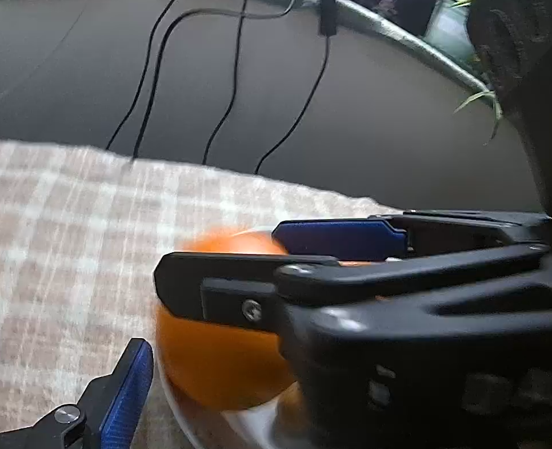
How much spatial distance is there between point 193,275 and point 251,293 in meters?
0.021

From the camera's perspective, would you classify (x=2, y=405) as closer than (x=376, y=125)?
Yes

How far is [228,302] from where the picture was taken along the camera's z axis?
3.01 inches

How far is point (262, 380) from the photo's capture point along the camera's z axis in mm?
98

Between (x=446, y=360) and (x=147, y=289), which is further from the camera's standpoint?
(x=147, y=289)

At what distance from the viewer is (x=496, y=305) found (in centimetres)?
4.2

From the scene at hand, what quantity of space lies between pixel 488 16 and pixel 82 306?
22.7cm

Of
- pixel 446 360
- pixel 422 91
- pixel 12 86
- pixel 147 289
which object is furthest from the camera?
pixel 422 91

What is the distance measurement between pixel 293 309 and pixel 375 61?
17.17 inches

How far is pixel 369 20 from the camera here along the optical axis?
37.2 centimetres

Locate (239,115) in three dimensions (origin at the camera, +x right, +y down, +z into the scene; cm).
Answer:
(-4.3, -13.8, 43.2)

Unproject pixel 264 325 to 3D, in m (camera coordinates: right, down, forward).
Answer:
(-0.002, 0.021, 0.073)

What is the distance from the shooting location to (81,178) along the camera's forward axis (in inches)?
9.42

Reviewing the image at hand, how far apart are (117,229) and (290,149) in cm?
30.6

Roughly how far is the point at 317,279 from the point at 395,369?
0.081 feet

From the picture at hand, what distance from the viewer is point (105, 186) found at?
9.62 inches

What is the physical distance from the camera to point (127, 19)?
31.5cm

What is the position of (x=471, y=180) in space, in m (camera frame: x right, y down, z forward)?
(0.369, -0.088, 0.588)

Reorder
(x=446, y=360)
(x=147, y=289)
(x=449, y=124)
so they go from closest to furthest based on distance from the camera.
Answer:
(x=446, y=360), (x=147, y=289), (x=449, y=124)

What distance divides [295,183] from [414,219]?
38.7 centimetres

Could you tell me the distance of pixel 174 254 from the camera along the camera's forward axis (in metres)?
0.090

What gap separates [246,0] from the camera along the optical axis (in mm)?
326

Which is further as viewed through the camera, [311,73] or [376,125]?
[376,125]
